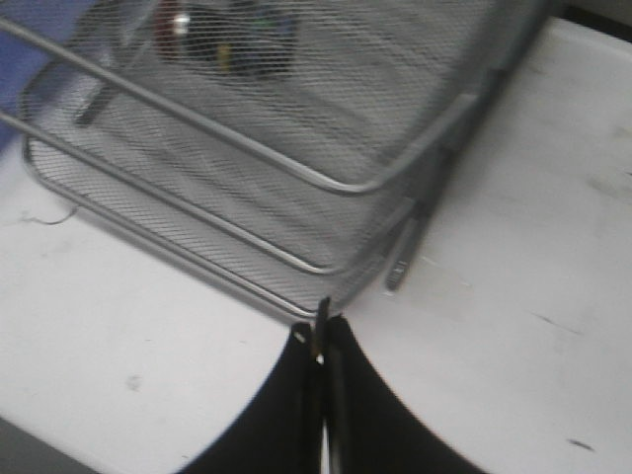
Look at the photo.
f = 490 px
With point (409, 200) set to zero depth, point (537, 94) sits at 4 in.
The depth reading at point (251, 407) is 3 in.
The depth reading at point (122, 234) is 14 in.
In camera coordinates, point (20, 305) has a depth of 13 in.
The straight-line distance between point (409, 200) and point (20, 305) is 11 in.
